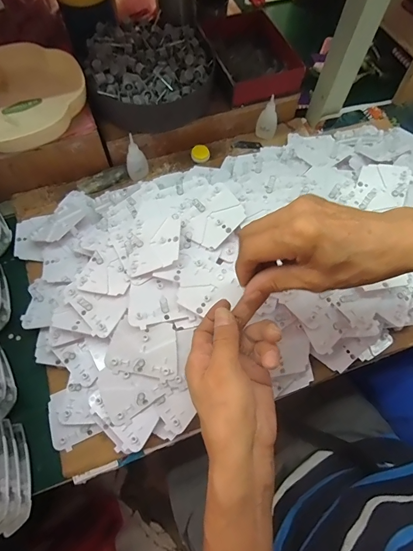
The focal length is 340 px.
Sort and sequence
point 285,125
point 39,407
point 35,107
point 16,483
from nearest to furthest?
point 16,483
point 39,407
point 35,107
point 285,125

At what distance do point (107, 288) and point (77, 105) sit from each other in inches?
11.34

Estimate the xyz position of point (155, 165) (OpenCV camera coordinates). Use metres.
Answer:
(-0.090, -0.194, 0.594)

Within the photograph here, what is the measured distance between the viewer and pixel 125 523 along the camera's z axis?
97.0 centimetres

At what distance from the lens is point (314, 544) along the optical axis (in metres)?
0.362

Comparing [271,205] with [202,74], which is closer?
[271,205]

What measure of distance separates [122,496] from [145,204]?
942mm

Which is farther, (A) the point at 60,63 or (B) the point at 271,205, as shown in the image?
(A) the point at 60,63

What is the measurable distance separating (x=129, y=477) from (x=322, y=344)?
88.5cm

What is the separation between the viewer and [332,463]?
459 mm

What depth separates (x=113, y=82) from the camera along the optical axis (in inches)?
20.34

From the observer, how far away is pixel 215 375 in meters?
0.274

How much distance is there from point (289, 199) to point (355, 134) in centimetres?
27.5

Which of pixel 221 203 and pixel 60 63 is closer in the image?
pixel 221 203

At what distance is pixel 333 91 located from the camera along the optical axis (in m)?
0.563

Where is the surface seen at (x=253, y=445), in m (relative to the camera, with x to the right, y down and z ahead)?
(0.038, 0.135, 0.268)

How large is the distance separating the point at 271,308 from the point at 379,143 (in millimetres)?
345

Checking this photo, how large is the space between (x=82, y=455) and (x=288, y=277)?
0.333 m

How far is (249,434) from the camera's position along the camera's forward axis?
0.262 m

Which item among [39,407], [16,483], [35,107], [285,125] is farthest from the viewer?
[285,125]

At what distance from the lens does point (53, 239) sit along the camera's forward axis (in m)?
0.469

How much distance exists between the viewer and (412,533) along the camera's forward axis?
27.2 centimetres

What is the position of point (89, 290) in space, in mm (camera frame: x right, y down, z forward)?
(-142, 18, 409)
